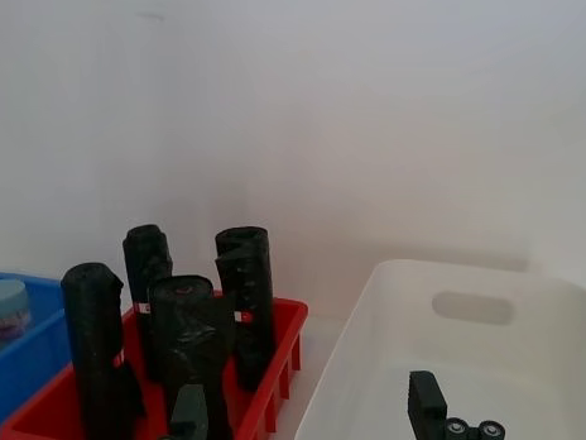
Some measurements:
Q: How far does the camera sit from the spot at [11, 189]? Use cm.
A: About 69.4 centimeters
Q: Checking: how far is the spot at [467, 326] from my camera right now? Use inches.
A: About 19.6 inches
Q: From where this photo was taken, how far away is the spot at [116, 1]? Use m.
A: About 0.559 meters
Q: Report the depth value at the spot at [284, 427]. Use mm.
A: About 440 millimeters
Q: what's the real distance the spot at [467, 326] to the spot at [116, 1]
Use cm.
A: About 51.5 centimeters
